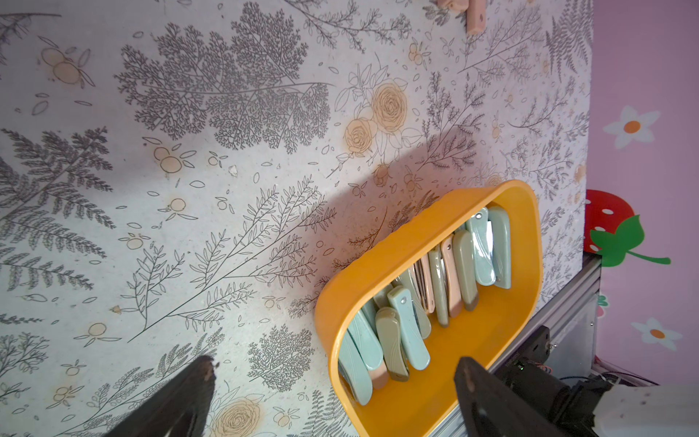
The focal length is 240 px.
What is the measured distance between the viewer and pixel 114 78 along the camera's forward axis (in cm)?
14.0

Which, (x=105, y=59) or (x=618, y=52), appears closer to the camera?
(x=105, y=59)

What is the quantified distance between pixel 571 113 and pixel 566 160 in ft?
0.21

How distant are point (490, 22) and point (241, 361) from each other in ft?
1.29

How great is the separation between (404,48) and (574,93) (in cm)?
32.0

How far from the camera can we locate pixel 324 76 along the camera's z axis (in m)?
0.19

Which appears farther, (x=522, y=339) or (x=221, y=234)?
(x=522, y=339)

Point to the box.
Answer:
(415, 235)

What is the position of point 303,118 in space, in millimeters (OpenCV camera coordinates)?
(-29, -79, 190)

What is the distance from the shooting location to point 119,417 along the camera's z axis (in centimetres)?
17.0

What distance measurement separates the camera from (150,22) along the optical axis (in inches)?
5.61

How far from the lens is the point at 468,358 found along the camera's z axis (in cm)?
9.2

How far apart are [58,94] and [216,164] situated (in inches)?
3.17

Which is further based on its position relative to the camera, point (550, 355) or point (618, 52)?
point (550, 355)

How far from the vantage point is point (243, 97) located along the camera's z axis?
0.17 m

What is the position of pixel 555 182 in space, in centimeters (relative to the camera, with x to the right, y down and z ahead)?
(33.3, -6.5, 37.7)

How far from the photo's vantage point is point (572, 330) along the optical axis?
1.619ft

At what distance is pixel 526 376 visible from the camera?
1.260ft
